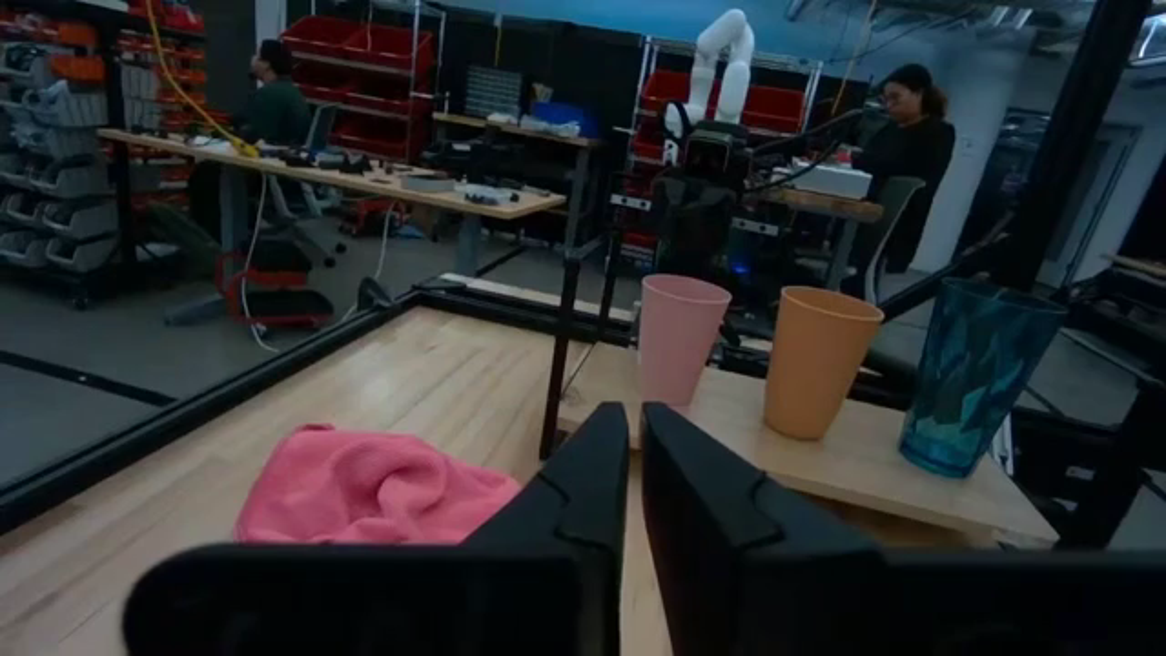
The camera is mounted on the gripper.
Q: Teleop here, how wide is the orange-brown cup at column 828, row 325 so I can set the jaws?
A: Approx. 7.1 cm.
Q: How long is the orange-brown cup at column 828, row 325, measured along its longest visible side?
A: Approx. 13.5 cm.
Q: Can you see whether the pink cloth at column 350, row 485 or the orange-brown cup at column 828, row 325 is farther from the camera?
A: The orange-brown cup.
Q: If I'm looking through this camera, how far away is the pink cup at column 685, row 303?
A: Approx. 50.7 cm.
